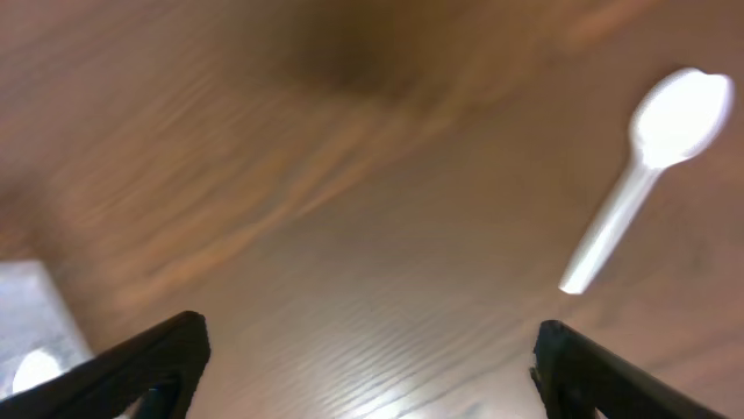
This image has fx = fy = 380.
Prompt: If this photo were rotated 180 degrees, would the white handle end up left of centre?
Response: yes

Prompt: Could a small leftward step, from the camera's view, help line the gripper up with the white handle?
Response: no

